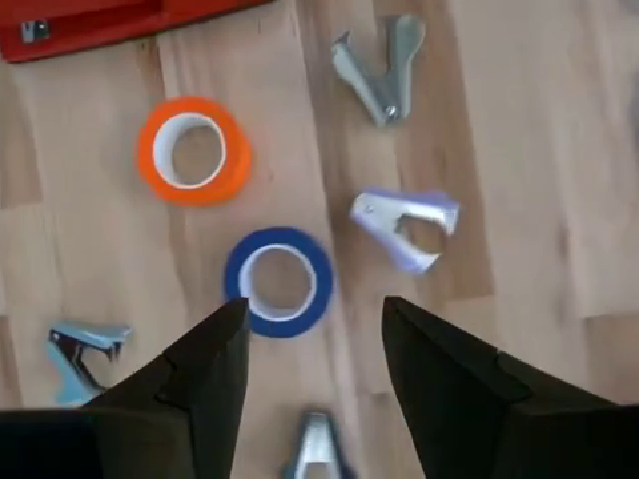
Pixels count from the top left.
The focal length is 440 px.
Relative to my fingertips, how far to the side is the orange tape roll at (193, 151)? left: 6.4 centimeters
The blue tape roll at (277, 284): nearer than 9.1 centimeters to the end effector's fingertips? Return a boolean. false
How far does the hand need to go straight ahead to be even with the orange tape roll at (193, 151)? approximately 17.4 centimeters
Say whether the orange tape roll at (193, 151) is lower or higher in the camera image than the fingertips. higher
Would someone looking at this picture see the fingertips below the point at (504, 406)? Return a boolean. false
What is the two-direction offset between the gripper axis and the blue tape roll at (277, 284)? left: 1.3 centimeters, down: 6.1 centimeters
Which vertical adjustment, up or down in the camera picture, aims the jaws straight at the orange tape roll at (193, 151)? up
